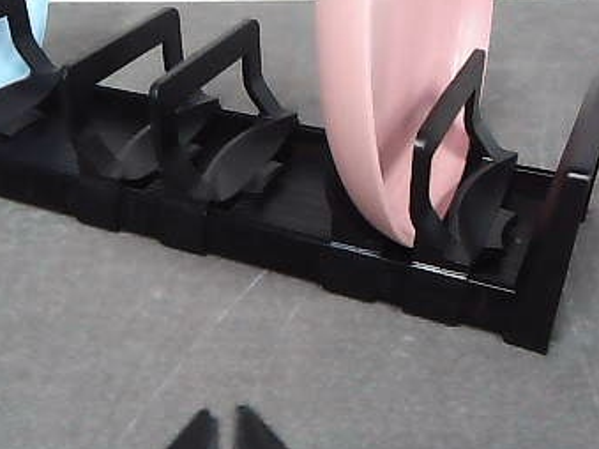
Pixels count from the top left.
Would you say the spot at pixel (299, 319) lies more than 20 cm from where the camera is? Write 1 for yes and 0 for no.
1
